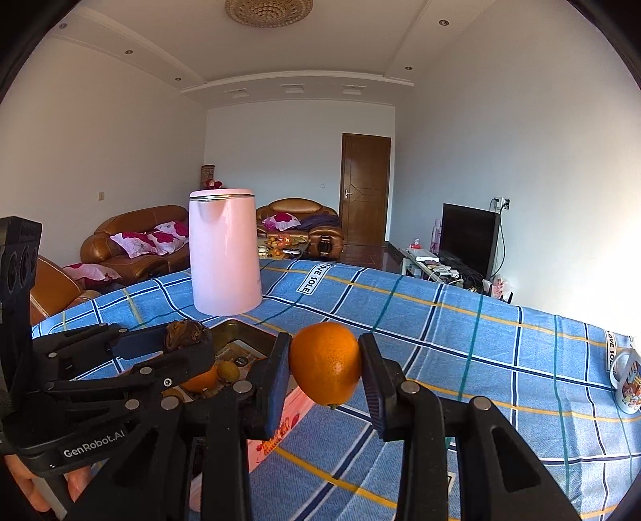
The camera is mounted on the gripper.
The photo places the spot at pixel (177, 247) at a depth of 2.31m.
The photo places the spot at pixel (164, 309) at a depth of 0.39m.
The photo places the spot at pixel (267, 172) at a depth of 3.99m.
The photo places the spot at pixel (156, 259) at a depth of 1.79m.
